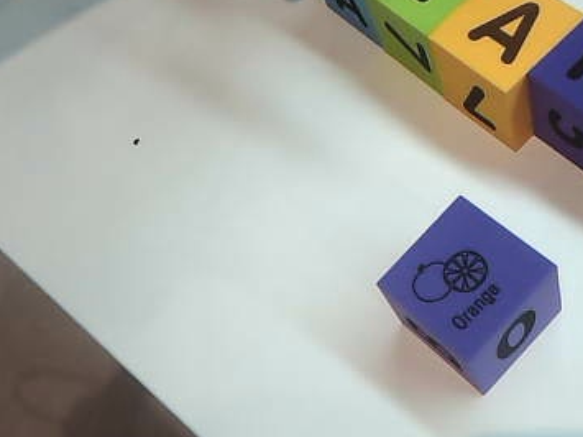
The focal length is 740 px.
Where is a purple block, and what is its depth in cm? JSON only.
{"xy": [472, 289], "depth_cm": 29.3}
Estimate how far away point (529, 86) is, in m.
0.333
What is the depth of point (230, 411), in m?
0.355
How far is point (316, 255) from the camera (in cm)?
37.6
